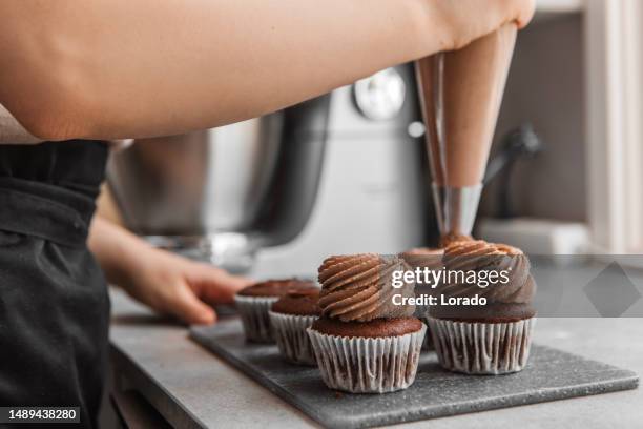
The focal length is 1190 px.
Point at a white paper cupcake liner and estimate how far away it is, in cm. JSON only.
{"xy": [368, 361], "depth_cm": 70.0}
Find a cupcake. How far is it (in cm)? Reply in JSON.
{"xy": [366, 326], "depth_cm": 71.4}
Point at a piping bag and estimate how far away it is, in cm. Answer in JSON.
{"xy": [463, 122], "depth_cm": 76.4}
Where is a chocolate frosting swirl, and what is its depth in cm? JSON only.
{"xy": [496, 292], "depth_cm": 73.5}
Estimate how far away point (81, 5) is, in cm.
60.3
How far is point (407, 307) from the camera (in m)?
0.720
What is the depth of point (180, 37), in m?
0.618
